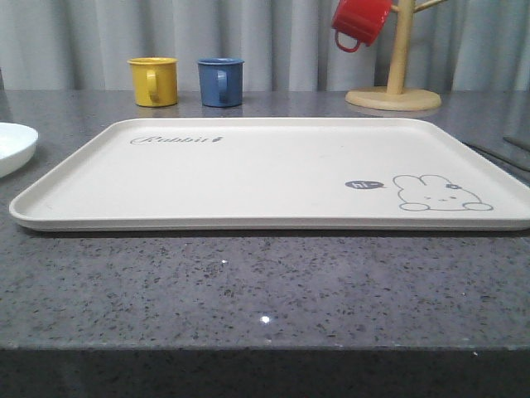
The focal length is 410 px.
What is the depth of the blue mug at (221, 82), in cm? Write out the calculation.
Edges: (200, 82), (242, 82)
Real span: about 6.4 cm
Span in the image = 242 - 200 = 42 px
Depth = focal length * real span / span in the image = 410 * 6.4 / 42 = 62.5 cm
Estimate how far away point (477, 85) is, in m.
0.78
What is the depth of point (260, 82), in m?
0.77
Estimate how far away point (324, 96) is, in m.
0.83
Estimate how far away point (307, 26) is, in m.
0.73
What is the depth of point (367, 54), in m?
0.75
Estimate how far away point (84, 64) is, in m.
0.82
